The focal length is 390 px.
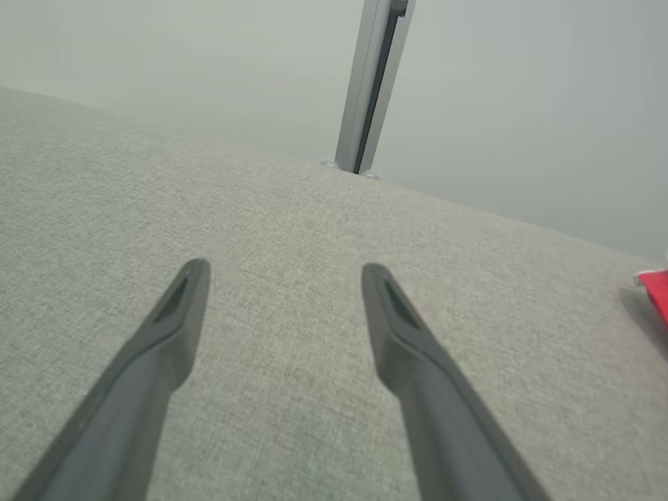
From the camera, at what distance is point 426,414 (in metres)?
0.071

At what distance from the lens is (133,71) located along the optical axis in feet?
2.209

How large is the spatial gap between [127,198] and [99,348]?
11.9 centimetres

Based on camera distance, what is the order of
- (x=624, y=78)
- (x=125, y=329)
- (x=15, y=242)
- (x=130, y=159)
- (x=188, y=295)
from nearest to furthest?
(x=188, y=295)
(x=125, y=329)
(x=15, y=242)
(x=130, y=159)
(x=624, y=78)

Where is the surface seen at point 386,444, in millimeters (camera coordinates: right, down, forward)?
(18, 68, 138)

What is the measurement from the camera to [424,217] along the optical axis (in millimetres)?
291

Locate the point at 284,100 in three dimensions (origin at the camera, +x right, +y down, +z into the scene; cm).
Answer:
(-8.3, -25.1, 63.2)

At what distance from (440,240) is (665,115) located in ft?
1.496

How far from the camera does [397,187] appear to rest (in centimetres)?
33.9

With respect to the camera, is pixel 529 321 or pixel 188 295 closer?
pixel 188 295

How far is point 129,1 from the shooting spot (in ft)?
1.995

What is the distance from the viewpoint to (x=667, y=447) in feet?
0.537

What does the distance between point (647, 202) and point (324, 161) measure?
18.55 inches

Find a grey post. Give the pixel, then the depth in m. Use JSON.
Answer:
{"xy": [375, 65], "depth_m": 0.581}

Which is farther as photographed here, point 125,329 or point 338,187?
point 338,187

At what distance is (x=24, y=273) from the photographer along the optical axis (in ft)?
0.538

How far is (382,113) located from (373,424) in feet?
1.795

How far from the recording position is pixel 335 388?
15.1cm
